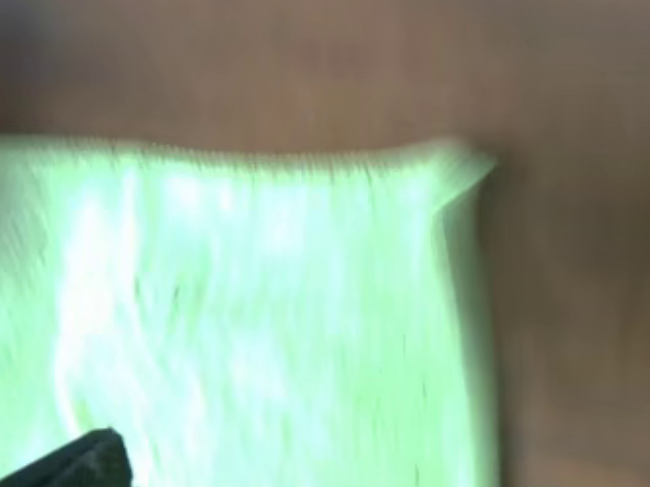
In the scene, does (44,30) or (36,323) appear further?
(44,30)

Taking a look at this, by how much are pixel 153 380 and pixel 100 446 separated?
0.147 m

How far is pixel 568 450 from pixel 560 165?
0.098 meters

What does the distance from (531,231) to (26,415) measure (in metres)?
0.193

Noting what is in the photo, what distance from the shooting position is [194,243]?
0.246 metres

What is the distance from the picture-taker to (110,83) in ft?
0.897

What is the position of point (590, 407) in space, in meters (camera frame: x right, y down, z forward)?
(0.087, 0.054, 0.197)

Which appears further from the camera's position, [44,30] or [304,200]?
[44,30]

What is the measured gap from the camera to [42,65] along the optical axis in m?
0.284

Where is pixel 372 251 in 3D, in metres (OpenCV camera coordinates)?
(0.018, 0.003, 0.228)

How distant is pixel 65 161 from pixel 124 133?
0.026 metres

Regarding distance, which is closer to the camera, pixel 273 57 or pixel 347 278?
pixel 347 278

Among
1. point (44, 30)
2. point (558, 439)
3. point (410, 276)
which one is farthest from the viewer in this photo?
point (44, 30)

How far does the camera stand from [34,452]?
0.796ft

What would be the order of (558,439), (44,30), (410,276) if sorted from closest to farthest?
(558,439), (410,276), (44,30)

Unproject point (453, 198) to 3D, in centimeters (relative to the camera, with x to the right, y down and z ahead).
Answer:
(4.7, -1.6, 22.5)

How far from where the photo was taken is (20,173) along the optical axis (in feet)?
0.899

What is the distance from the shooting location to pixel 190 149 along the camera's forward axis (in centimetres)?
25.7

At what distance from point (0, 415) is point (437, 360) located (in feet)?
0.526

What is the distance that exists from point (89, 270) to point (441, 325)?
135 mm

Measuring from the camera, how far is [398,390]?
214mm

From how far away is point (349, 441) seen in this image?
0.703 ft

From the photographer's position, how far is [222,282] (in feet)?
0.786
